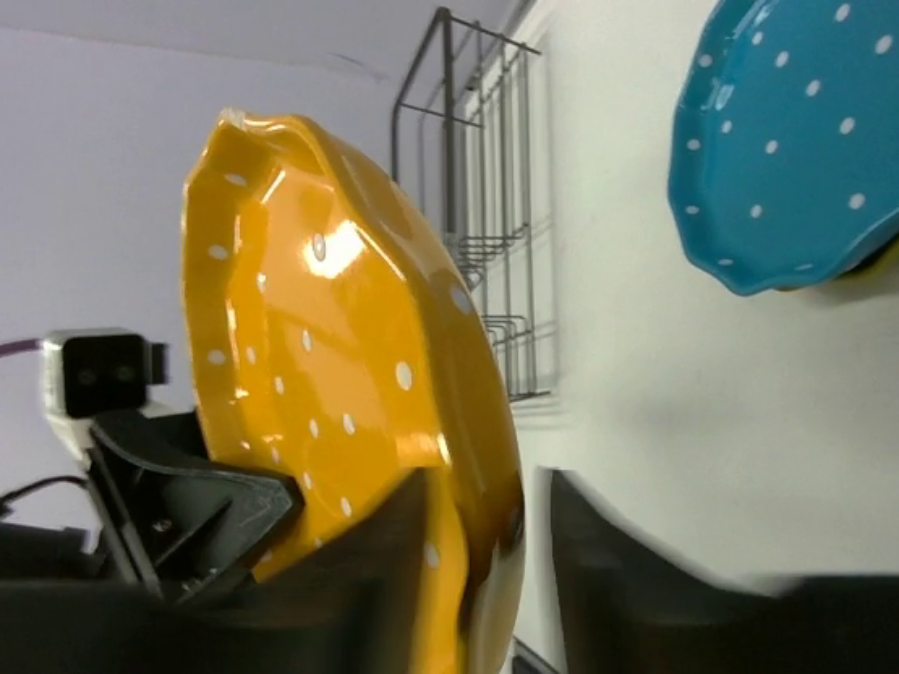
Along the approach vector, what's the offset from the TCP to the teal-blue plate at <849, 130>?
[1] 2.3 centimeters
[2] 19.0 centimeters
[3] 9.4 centimeters
[4] 4.6 centimeters
Answer:
[2] 19.0 centimeters
Would you say the teal-blue plate at <849, 130> is left or right of the gripper?
[1] left
[2] right
Answer:
[2] right
